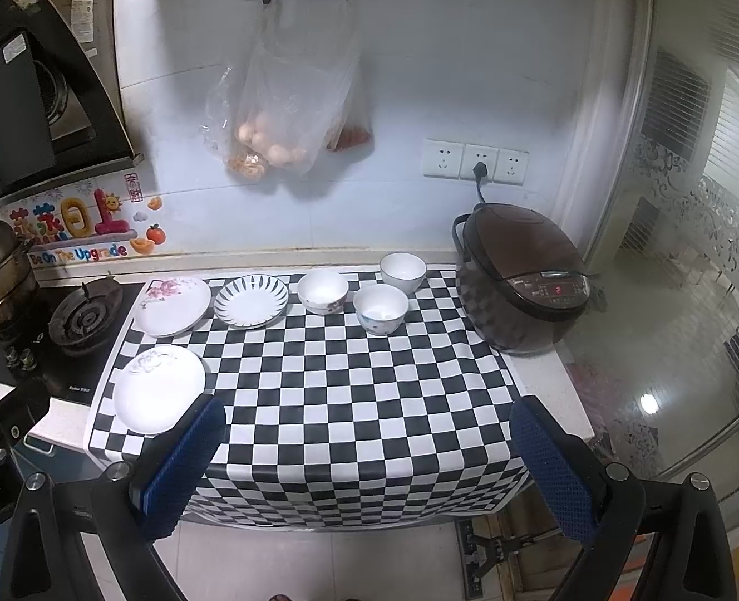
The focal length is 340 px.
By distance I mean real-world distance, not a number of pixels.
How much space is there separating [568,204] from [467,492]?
1.962 feet

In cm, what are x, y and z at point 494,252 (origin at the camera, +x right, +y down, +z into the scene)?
(21.0, -8.0, 54.0)

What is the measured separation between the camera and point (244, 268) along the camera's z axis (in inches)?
30.79

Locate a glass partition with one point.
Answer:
(704,283)

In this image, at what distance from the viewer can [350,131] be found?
1.899 ft

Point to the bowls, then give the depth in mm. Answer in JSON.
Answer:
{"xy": [381, 308], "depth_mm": 654}

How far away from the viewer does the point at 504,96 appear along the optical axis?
560 millimetres

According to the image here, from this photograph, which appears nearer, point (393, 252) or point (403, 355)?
point (403, 355)

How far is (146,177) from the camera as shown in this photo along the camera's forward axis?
0.61 m

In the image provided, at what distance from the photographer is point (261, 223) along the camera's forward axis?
28.81 inches

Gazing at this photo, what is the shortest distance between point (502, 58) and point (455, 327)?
55.8 cm

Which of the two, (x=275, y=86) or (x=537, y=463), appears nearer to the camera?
(x=537, y=463)

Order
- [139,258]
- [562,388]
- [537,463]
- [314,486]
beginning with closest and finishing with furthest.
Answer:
[537,463]
[314,486]
[562,388]
[139,258]

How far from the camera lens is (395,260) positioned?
2.433 ft

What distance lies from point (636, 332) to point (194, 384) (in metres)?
0.94

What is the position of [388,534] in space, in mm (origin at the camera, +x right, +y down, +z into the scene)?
(63, 756, 916)

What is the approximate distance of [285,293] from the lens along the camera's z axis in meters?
0.71

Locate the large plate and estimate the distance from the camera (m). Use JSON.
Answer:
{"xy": [158, 388], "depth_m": 0.516}

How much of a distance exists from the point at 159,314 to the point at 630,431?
3.439ft

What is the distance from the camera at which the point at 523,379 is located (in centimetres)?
57.9
